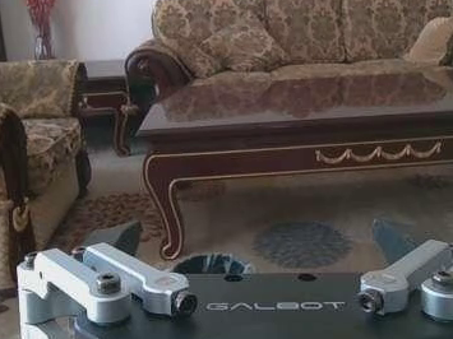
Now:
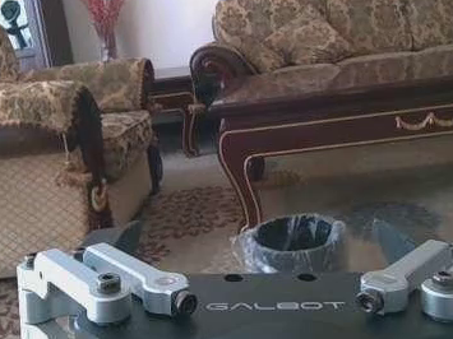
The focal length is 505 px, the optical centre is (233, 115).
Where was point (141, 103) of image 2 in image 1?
[70, 110]
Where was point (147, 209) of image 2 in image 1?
[72, 216]
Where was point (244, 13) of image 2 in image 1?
[184, 13]
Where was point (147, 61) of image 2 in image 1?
[80, 65]
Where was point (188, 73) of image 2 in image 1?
[122, 73]
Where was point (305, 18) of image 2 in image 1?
[244, 24]
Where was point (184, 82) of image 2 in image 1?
[118, 81]
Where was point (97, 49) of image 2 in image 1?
[31, 36]
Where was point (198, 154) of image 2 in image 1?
[129, 154]
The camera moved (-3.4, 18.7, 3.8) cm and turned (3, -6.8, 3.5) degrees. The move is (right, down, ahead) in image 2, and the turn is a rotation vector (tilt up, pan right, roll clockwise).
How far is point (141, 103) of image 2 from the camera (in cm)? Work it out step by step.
Match in image 1: (70, 110)
Lens distortion: small
With the camera's turn undone = (70, 110) rotated by (-3, 6.8, -3.5) degrees = (135, 144)
Shift in y = 144 - 103 = 41 px
Pixels from centre = 144 - 115 = 29 px
Depth = (focal length * move down - pixels from centre * move ahead) / shift = (505 * 18.7 - 29 * 3.8) / 41 = (9443.5 - 110.2) / 41 = 9333.3 / 41 = 227.6 cm
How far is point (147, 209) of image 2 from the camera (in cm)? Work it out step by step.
Match in image 1: (72, 216)
Lens distortion: small
With the camera's turn undone = (72, 216) rotated by (-3, 6.8, -3.5) degrees = (141, 248)
Shift in y = 248 - 209 = 39 px
Pixels from centre = 248 - 115 = 133 px
Depth = (focal length * move down - pixels from centre * move ahead) / shift = (505 * 18.7 - 133 * 3.8) / 39 = (9443.5 - 505.4) / 39 = 8938.1 / 39 = 229.2 cm
